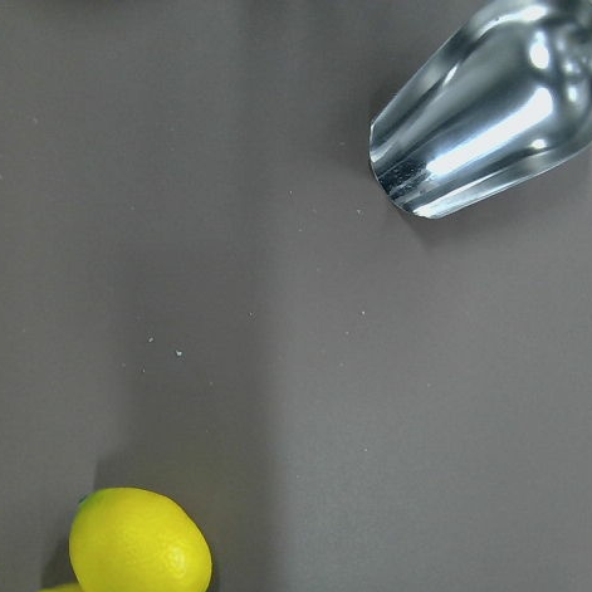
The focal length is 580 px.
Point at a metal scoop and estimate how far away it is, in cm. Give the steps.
Position in the image: (524, 87)
Endpoints: (459, 31), (581, 149)
Span in pixels = sqrt((581 - 459)^2 + (149 - 31)^2) = 170 px
Actual span ≈ 9.4 cm
Depth = focal length * actual span / span in pixels = 580 * 9.4 / 170 = 32.1 cm
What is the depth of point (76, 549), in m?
0.32
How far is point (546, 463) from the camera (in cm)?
36.5
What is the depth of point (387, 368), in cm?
36.3
